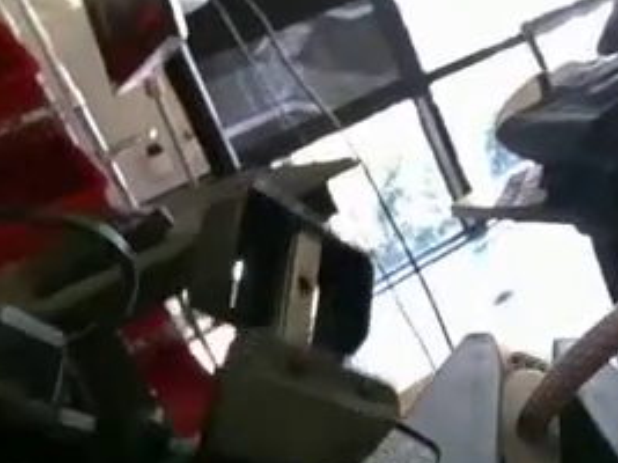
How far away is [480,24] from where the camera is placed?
11.224ft

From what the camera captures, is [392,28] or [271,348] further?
[392,28]

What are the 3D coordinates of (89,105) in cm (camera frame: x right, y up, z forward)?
(-69.9, 41.4, 268.7)

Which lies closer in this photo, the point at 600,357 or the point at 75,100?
the point at 600,357

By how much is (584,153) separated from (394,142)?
2.305 m

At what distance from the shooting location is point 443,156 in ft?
11.202

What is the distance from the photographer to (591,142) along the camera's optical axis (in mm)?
1076

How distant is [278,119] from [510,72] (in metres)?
1.097

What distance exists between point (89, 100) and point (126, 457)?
2631mm

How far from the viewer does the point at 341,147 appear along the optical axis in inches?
131.16

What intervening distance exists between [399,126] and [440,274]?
0.706 metres

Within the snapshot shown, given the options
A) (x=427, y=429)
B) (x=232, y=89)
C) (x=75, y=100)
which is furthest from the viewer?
(x=232, y=89)

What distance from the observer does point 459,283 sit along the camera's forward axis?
3.334 meters

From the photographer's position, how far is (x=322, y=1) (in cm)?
325.5

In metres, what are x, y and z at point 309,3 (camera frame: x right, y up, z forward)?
(0.012, 0.955, 3.247)

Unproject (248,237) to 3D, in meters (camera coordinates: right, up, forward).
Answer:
(-0.014, -0.002, 0.202)

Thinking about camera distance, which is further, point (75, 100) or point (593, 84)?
point (75, 100)

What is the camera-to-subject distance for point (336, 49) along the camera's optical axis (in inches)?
129.39

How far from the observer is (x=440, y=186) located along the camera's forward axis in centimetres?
343.0

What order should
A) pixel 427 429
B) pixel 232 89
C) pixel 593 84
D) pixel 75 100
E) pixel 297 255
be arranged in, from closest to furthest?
pixel 427 429 < pixel 297 255 < pixel 593 84 < pixel 75 100 < pixel 232 89

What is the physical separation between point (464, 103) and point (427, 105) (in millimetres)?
183

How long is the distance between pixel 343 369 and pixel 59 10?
2725 mm

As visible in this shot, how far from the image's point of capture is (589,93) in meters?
1.192
